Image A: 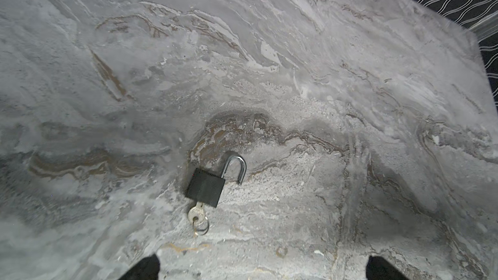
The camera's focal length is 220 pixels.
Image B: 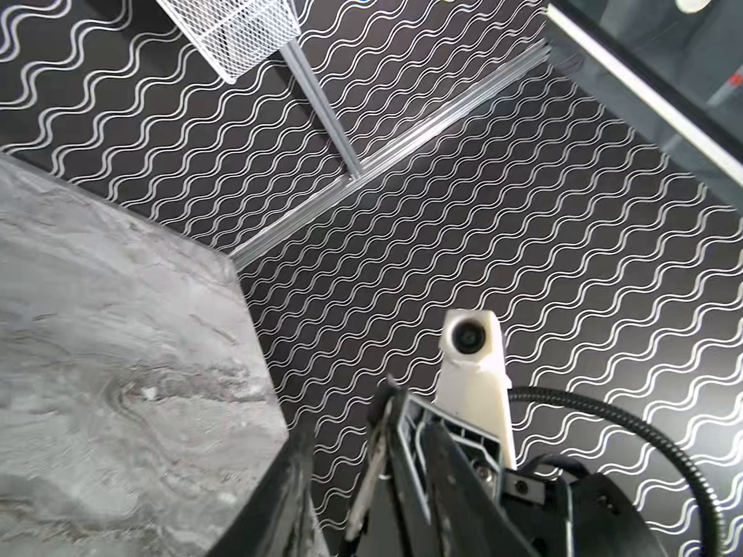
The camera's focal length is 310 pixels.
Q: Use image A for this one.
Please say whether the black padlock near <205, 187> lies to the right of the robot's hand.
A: Nope.
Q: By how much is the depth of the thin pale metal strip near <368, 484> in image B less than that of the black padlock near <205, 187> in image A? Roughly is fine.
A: 10 centimeters.
